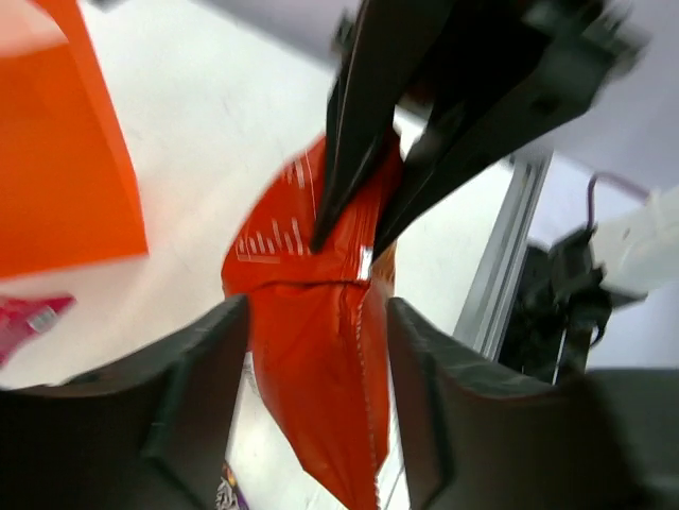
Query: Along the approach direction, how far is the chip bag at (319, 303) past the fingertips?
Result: About 0.3 inches along the axis.
